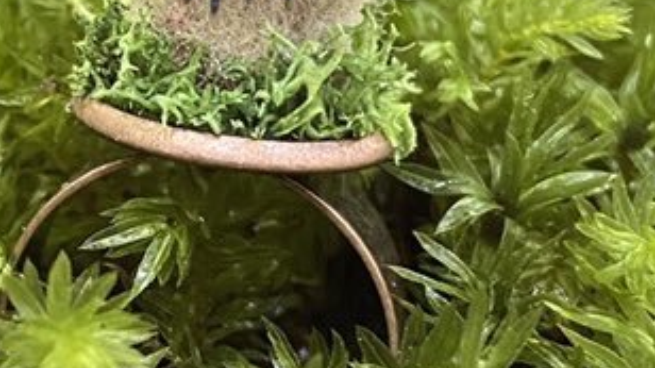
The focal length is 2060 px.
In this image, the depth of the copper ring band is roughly 11.0 cm.
